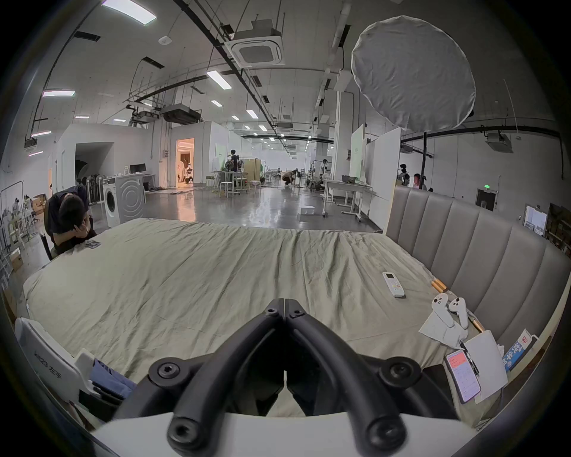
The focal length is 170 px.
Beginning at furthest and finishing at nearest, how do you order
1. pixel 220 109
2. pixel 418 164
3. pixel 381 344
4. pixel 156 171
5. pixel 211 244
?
pixel 418 164
pixel 220 109
pixel 156 171
pixel 211 244
pixel 381 344

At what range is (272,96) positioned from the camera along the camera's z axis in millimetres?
6072

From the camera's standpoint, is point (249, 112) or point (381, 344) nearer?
point (381, 344)

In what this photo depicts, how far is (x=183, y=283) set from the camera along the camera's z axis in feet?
1.52

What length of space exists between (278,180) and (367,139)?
13.582ft

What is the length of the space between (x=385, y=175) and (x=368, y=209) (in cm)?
94.0

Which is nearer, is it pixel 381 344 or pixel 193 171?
pixel 381 344

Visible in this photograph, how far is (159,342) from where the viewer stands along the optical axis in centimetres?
25.2

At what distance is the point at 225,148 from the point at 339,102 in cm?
533.7

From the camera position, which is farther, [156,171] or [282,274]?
[156,171]

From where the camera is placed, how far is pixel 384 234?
103.5cm

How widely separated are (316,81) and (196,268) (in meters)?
7.41

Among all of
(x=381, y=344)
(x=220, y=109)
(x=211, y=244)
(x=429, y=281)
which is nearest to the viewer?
(x=381, y=344)

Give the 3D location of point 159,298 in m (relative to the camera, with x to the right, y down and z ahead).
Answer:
(-0.371, 0.205, 0.380)

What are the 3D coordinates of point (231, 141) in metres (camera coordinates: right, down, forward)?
(-2.507, -3.993, 6.853)

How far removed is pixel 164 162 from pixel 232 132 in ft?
11.19

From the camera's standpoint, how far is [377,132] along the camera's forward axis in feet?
18.60

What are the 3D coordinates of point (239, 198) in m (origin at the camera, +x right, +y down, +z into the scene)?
(-1.376, -0.890, 4.824)

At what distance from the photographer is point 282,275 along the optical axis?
0.58m

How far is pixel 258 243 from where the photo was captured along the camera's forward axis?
0.82 meters

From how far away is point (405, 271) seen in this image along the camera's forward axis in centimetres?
60.3

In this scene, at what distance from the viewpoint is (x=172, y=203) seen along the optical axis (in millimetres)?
3991

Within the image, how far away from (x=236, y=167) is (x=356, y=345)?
6.69 metres
